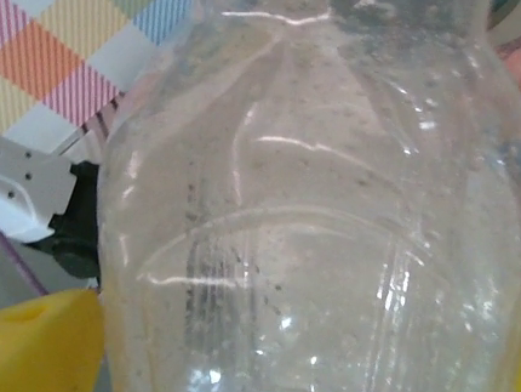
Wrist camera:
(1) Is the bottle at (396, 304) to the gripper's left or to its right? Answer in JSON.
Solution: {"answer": "right"}
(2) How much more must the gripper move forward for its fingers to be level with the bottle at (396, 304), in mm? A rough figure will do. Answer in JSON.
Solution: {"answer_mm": 15}
